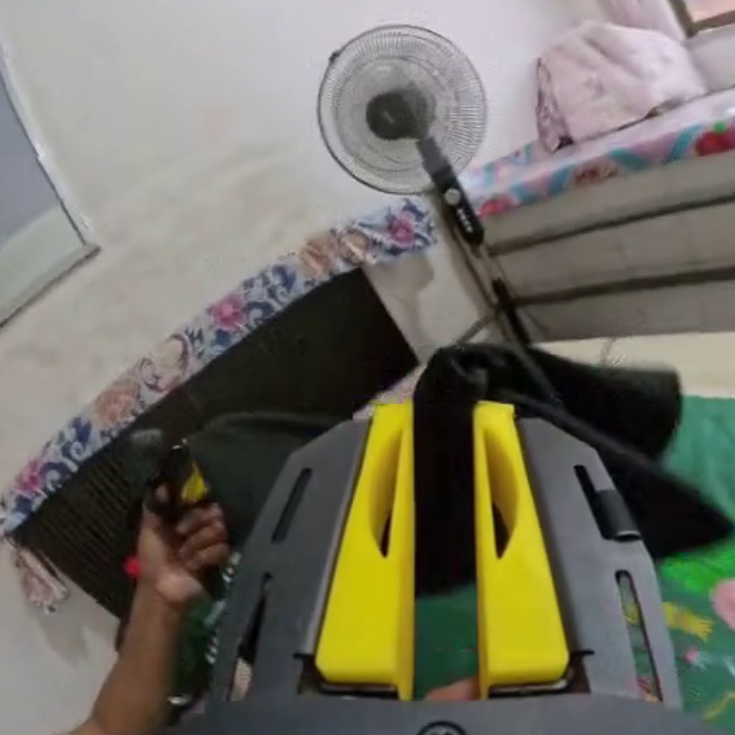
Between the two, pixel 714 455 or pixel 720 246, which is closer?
pixel 714 455

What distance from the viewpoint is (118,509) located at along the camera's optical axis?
1187 mm

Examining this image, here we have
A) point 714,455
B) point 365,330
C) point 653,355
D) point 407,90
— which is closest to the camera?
point 714,455

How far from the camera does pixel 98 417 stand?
116.4cm

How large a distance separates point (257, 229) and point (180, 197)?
0.294 metres

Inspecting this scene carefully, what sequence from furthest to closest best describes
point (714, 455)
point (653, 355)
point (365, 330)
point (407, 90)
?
1. point (365, 330)
2. point (407, 90)
3. point (653, 355)
4. point (714, 455)

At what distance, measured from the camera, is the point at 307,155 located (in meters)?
1.562

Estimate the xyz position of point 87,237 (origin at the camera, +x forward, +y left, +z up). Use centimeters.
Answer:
(127.6, 92.8, 43.4)

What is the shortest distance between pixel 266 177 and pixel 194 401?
823 millimetres

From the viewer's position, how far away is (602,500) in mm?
75

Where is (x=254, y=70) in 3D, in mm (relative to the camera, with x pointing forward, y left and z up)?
(1476, 476, 1135)

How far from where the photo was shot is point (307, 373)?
1.398 m

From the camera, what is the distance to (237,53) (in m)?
1.443

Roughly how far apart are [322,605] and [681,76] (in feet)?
8.828

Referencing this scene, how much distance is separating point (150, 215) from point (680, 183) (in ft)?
5.326

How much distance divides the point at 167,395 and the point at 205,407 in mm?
117

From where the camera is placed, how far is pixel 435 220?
170.7 centimetres

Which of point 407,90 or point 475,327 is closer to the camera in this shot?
point 407,90

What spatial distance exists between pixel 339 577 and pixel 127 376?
4.361 ft

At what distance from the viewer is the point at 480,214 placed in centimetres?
158.6

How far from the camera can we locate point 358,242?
149.9 cm

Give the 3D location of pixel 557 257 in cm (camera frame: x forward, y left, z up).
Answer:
(144.3, -66.8, 41.0)
